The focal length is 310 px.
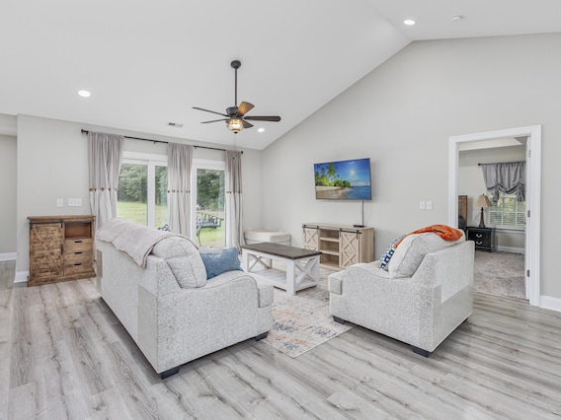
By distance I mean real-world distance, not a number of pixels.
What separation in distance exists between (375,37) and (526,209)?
2.99m

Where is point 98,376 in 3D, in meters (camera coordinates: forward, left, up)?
(2.21, 1.30, -1.19)

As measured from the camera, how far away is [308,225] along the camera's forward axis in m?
5.77

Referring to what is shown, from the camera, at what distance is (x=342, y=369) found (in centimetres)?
228

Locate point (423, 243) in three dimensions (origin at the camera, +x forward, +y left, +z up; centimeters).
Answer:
(252, -118, -27)

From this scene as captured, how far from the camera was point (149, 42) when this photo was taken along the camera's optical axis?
3580 mm

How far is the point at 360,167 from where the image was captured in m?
5.18

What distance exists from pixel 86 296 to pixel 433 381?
13.2 ft

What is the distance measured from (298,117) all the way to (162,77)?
2.79 metres

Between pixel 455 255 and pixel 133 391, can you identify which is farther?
pixel 455 255

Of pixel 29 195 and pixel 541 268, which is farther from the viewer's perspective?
pixel 29 195

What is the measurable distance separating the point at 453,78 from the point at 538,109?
3.65 ft

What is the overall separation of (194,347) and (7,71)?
13.1 ft

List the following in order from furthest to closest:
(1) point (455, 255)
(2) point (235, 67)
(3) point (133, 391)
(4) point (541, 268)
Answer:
1. (2) point (235, 67)
2. (4) point (541, 268)
3. (1) point (455, 255)
4. (3) point (133, 391)

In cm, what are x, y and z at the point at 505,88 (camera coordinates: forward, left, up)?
(372, -276, 150)

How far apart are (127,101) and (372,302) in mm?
4401

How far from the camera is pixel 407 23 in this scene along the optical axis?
12.6 feet

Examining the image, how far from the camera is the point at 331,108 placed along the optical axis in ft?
19.1

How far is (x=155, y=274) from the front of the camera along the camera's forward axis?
2.13 m

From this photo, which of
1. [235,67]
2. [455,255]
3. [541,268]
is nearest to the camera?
[455,255]

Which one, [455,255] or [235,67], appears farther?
[235,67]

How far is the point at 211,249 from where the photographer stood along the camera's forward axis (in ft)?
10.3

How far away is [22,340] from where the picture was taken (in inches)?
109
